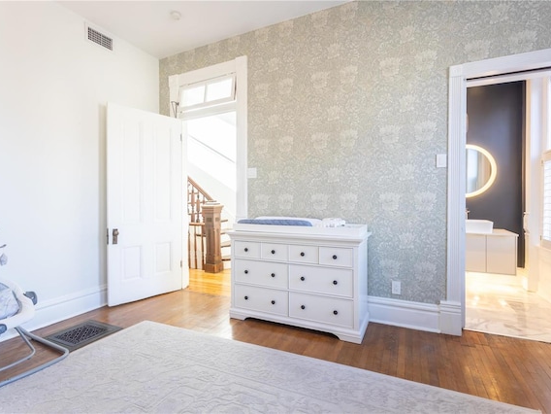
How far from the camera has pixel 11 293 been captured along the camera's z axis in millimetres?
1966

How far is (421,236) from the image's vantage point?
2.58 metres

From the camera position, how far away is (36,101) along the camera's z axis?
2.62m

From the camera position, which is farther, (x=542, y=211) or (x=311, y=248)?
(x=542, y=211)

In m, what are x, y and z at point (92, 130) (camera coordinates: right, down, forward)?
(-1.96, -0.82, 3.11)

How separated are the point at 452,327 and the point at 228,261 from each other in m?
3.47

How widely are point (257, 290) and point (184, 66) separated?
2941 millimetres

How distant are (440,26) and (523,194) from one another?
3.38m

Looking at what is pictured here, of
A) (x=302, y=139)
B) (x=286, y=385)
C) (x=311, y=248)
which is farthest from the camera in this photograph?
(x=302, y=139)

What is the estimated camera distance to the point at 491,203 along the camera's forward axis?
4.69 m

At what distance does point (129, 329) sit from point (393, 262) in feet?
7.91

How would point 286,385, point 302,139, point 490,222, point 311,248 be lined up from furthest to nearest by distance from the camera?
point 490,222, point 302,139, point 311,248, point 286,385

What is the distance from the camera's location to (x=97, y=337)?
2.39m

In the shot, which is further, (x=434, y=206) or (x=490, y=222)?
(x=490, y=222)

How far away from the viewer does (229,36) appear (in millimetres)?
3373

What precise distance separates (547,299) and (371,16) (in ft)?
11.6

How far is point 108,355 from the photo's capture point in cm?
209

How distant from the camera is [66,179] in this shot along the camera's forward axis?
2.87 meters

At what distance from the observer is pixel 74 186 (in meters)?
2.95

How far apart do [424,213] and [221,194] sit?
4.79m

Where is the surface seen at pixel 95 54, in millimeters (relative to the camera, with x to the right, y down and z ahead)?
(-1934, -1632, 3128)

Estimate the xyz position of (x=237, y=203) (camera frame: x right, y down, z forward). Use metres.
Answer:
(-0.45, -0.04, 3.39)
